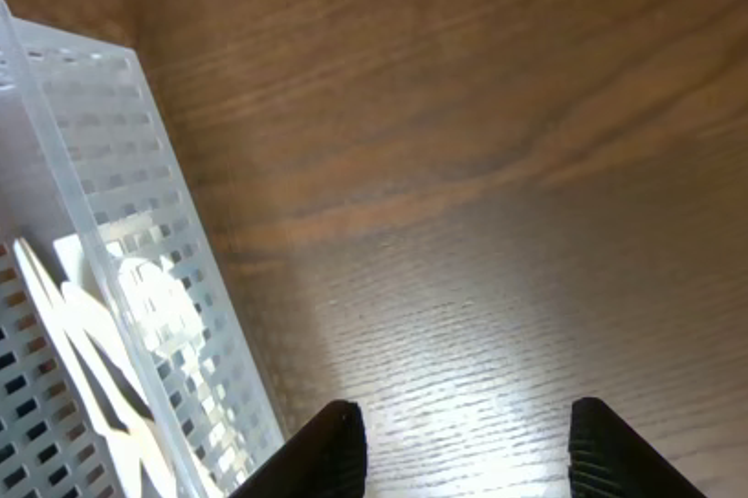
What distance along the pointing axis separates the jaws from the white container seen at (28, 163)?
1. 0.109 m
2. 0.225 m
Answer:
2
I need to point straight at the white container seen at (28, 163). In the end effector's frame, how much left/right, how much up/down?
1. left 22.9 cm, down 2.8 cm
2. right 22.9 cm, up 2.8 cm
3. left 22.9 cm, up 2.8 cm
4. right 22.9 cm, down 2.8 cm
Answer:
1
